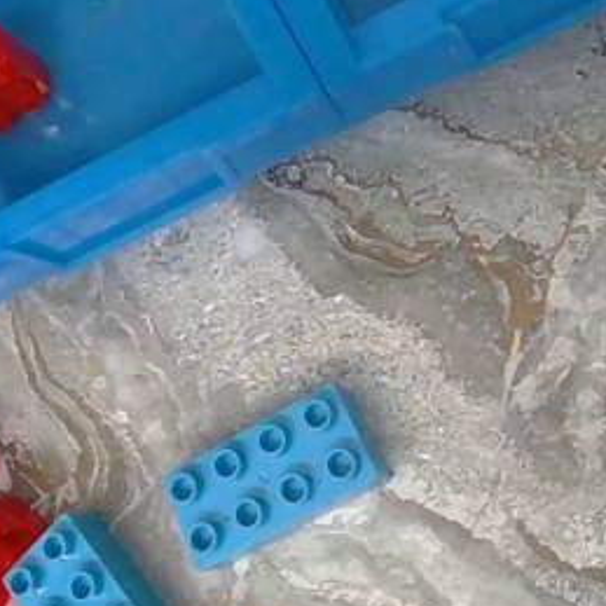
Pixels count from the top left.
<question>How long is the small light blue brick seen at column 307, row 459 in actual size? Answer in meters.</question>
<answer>0.066 m.</answer>
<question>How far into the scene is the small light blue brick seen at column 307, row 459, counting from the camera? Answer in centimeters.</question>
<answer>27.4 cm.</answer>
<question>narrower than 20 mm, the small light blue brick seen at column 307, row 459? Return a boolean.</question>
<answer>False</answer>
